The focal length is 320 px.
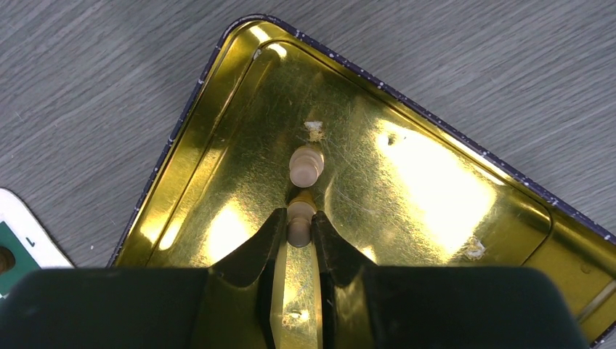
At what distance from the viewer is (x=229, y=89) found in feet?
0.46

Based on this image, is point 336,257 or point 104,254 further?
point 104,254

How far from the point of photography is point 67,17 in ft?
0.49

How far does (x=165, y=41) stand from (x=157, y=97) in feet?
0.09

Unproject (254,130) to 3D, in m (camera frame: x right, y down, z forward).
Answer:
(-0.024, -0.023, 0.153)

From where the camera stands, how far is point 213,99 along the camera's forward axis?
120 mm

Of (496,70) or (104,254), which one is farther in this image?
(104,254)

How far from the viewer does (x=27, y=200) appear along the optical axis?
0.577ft

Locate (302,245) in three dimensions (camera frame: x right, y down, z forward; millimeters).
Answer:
(-1, 29, 136)

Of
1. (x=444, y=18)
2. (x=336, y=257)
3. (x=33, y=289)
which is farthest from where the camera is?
(x=444, y=18)

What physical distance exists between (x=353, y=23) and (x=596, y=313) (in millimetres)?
151

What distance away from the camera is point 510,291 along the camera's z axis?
0.106 feet

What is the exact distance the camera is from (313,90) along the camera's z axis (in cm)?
14.6

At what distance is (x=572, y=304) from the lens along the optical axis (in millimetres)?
125

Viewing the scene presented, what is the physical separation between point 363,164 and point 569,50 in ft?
0.34

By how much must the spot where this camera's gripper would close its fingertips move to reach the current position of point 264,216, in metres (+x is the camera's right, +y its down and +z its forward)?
(-0.017, 0.002, 0.015)

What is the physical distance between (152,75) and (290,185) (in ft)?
0.28

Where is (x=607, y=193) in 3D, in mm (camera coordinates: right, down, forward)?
(149, 7, 152)

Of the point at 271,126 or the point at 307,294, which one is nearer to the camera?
the point at 271,126

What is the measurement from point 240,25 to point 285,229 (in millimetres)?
75

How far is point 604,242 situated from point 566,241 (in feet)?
0.09

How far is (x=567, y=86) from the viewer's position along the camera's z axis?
141 mm

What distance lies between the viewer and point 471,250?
161 mm

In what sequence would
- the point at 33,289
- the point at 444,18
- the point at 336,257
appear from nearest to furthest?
the point at 33,289, the point at 336,257, the point at 444,18

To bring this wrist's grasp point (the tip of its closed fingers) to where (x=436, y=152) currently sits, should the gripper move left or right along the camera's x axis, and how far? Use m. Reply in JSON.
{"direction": "right", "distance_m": 0.066}

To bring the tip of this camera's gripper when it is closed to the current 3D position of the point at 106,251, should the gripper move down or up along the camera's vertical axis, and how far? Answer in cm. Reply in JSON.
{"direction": "down", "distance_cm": 2.5}

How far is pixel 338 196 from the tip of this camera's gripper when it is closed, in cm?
2.4
